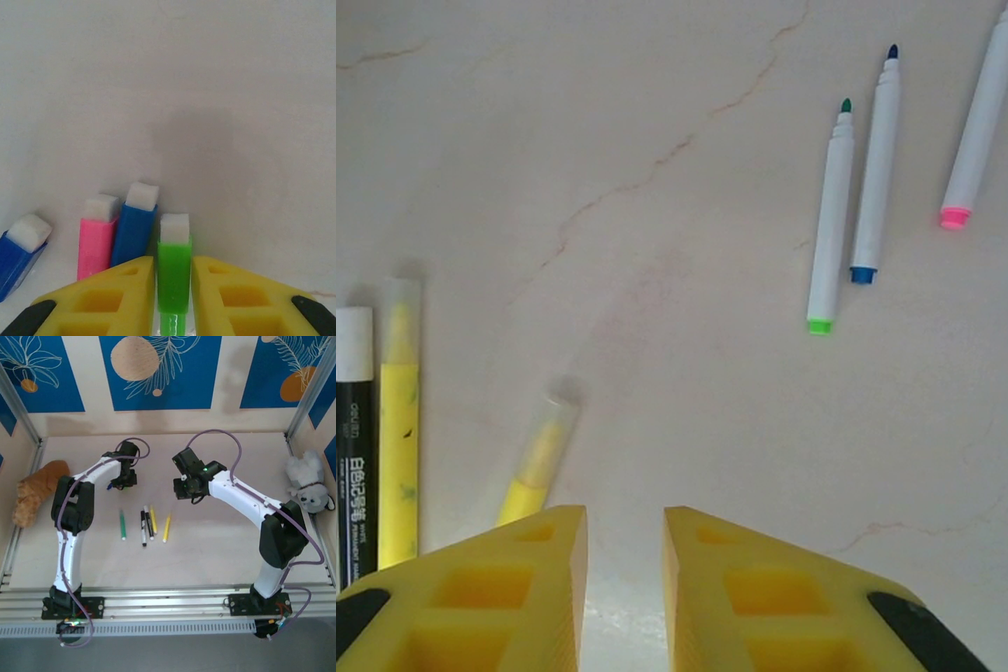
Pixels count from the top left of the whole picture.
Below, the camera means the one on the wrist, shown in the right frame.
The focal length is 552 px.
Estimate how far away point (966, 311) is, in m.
0.201
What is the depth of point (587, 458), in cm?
22.4
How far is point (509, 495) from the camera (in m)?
0.222
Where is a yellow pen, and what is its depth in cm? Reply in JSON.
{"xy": [535, 468], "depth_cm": 21.9}
